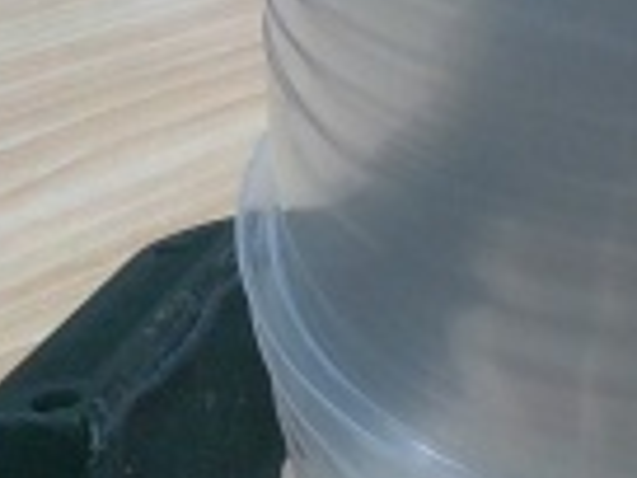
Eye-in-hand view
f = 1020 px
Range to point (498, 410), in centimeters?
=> 7.4
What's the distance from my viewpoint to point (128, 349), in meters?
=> 0.080
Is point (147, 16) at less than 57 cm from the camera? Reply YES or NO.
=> YES
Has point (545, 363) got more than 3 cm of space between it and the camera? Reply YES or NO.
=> YES
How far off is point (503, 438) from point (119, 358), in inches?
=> 1.1
